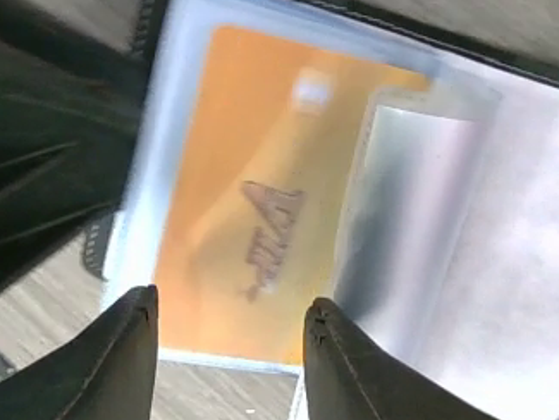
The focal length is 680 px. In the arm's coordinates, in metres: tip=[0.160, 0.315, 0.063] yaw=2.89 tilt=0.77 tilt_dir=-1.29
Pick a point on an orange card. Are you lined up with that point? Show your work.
Orange card: pixel (258, 195)
Where the gripper would land if it went straight down: (230, 307)
Gap right in the picture ≈ 0.006 m
Gap up in the picture ≈ 0.025 m
Picture right, in the arm's axes = (cos(yaw), sin(yaw)) = (cos(2.89), sin(2.89)) = (-0.969, 0.249)
Picture up, in the arm's axes = (-sin(yaw), cos(yaw)) = (-0.249, -0.969)
Move = gap right × picture right + gap up × picture up = 0.006 × (-0.969, 0.249) + 0.025 × (-0.249, -0.969) = (-0.012, -0.023) m
Goal = tip + move = (0.160, 0.315) + (-0.012, -0.023) = (0.148, 0.292) m
Length of the move = √((-0.012)² + (-0.023)²) = 0.026 m
Lined up (within 0.02 m)? 0.026 ≥ 0.02, so no
